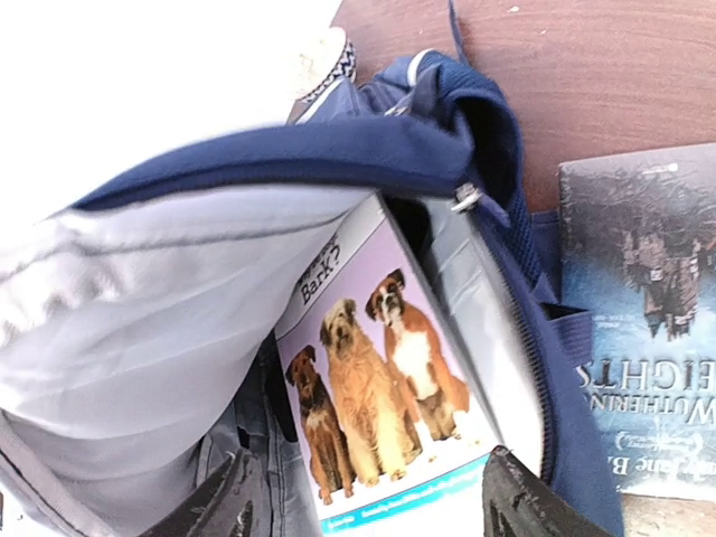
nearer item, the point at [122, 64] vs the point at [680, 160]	The point at [680, 160].
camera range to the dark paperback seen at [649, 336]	0.18m.
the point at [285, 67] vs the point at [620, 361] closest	The point at [620, 361].
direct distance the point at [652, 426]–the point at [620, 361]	0.05m.
